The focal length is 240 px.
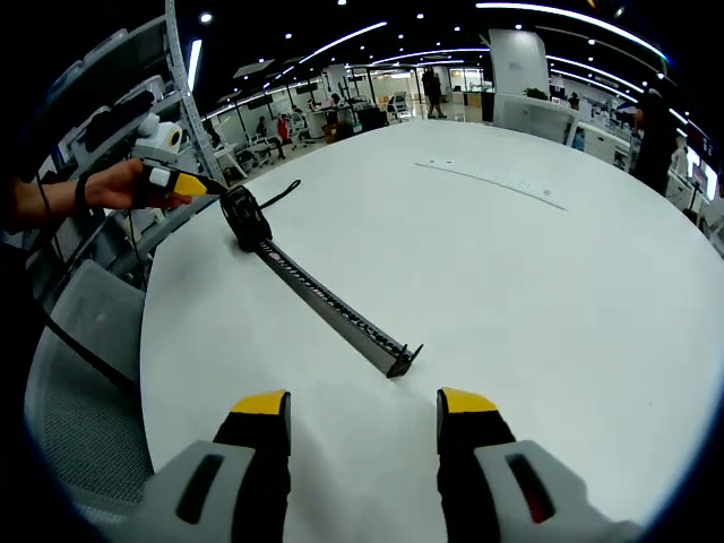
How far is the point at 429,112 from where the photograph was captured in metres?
4.77

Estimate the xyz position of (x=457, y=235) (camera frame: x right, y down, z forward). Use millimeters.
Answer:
(103, -50, 254)

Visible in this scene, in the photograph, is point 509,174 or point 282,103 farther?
point 282,103

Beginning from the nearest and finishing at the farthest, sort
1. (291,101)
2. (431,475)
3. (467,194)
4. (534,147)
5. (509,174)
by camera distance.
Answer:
(431,475) < (467,194) < (509,174) < (534,147) < (291,101)

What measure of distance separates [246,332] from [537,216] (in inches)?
15.01

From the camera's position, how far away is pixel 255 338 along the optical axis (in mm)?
203

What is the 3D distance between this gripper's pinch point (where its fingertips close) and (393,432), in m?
0.04

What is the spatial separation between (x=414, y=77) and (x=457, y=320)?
6647mm

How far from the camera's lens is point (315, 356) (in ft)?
0.59

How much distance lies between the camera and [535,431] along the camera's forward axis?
0.340ft

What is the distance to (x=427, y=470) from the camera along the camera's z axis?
0.11 m

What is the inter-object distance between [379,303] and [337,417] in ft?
0.34

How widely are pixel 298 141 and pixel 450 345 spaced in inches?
229.15

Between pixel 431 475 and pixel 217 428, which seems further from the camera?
pixel 217 428

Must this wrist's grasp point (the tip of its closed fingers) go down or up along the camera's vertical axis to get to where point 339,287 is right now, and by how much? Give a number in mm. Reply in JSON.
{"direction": "up", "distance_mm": 54}

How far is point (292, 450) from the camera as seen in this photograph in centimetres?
12.8

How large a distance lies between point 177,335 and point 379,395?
25.4 cm

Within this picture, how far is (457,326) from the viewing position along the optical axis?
0.578 ft

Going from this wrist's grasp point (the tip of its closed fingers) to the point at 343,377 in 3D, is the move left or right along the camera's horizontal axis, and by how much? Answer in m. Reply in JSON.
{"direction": "left", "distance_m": 0.021}

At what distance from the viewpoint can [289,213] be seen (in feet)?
1.24

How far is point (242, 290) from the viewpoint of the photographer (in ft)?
0.84

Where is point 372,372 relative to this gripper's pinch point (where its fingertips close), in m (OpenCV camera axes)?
(0.001, 0.005, 0.038)

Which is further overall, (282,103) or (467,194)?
(282,103)

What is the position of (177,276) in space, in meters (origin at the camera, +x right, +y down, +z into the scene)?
(-0.331, -0.006, 0.323)

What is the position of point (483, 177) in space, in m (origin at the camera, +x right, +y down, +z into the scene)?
(0.208, -0.183, 0.360)

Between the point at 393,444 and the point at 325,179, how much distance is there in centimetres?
47.2

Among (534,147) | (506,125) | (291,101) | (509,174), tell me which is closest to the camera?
(509,174)
